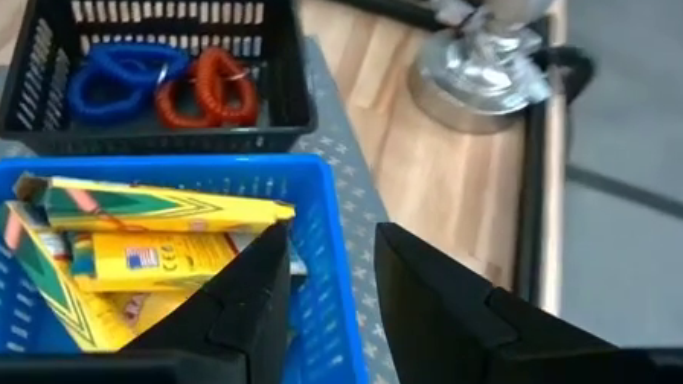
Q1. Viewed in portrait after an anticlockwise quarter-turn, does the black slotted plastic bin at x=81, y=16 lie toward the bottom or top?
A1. Bottom.

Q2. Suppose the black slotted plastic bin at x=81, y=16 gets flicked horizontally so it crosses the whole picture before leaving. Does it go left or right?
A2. Right.

